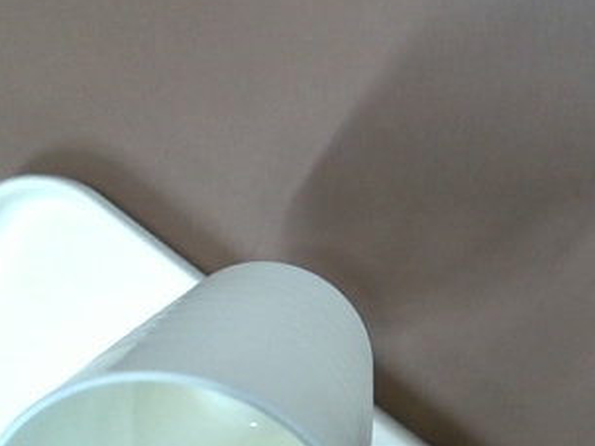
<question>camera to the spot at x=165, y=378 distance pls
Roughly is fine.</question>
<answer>approx. 14 centimetres</answer>
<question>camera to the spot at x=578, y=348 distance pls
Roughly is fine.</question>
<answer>approx. 23 centimetres</answer>
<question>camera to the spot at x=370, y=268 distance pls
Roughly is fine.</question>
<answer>approx. 25 centimetres</answer>
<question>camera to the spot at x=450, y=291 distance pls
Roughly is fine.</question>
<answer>approx. 24 centimetres</answer>
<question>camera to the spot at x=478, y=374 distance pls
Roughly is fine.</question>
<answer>approx. 24 centimetres</answer>
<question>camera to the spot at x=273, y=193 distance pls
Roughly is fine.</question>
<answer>approx. 25 centimetres</answer>
